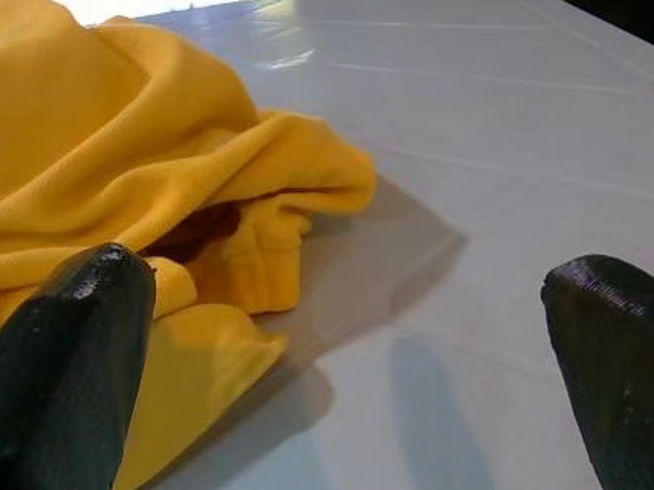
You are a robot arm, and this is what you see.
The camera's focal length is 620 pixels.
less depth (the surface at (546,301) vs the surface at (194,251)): The surface at (546,301)
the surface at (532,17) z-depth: 46.9cm
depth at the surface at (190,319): 16.1cm
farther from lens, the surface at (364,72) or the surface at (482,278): The surface at (364,72)
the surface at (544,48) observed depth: 40.3cm
